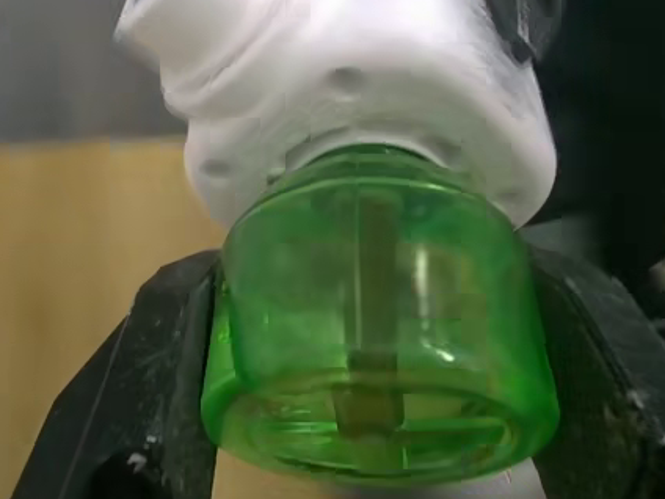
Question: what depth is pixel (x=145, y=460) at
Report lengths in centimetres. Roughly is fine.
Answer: I'd estimate 6cm.

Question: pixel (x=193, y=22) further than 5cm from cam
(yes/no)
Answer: yes

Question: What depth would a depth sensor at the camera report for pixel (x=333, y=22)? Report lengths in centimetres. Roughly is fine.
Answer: Estimated at 8cm.

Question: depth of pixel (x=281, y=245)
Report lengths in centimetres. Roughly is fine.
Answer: About 7cm.

